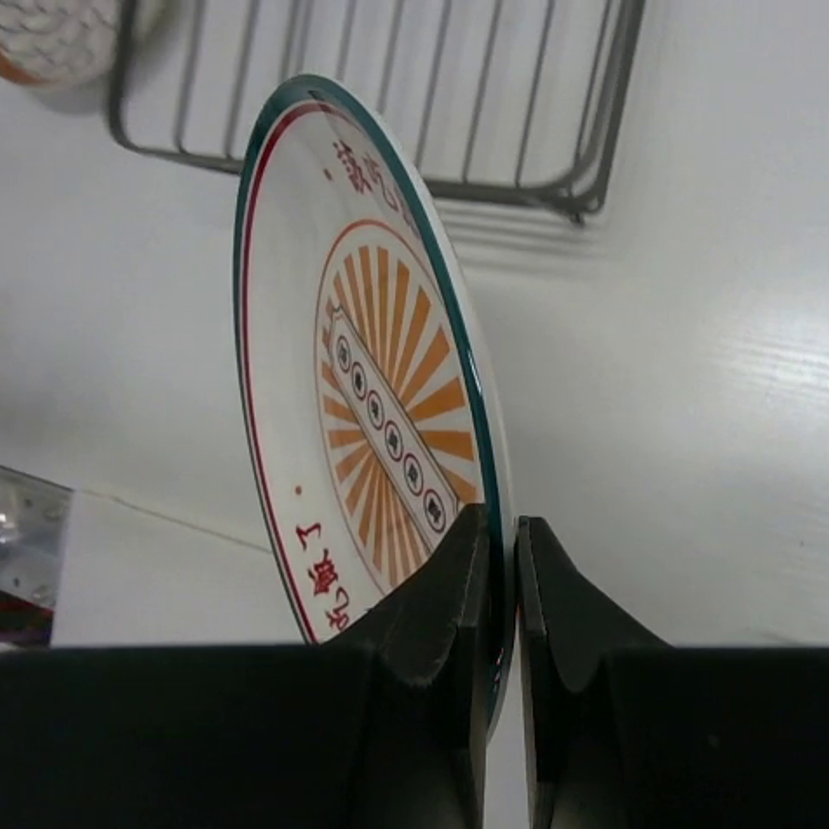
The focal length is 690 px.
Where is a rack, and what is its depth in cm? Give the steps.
Position in the image: (502, 94)
Edges: (117, 40), (622, 113)
Apparent size = √((622 − 117)² + (113 − 40)²) = 510 px
True size ≈ 25.0 cm
Depth = focal length × true size / apparent size = 690 × 25.0 / 510 = 33.8 cm
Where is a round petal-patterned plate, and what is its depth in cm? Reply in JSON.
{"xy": [366, 378], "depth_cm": 21.3}
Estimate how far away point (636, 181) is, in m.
0.350
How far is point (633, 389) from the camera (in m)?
0.352
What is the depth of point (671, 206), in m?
0.344
